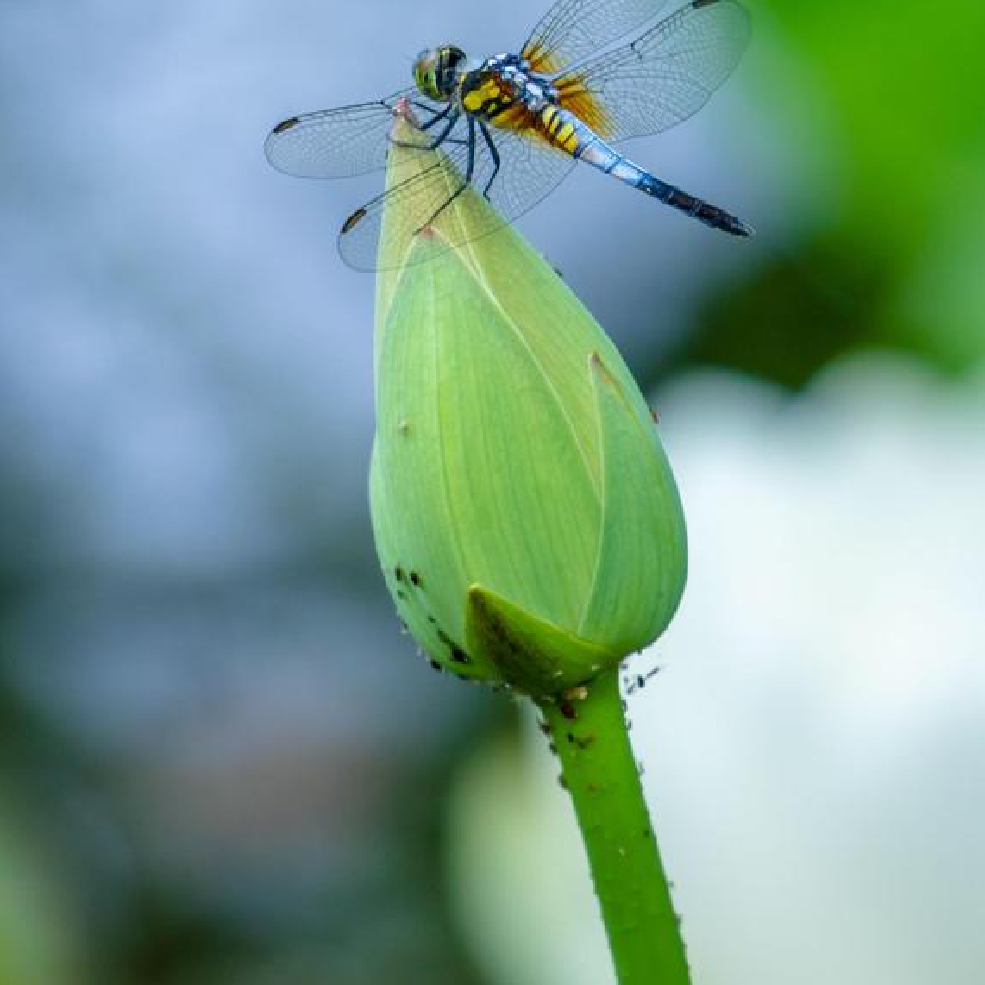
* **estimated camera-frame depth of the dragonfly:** 29.3 cm.
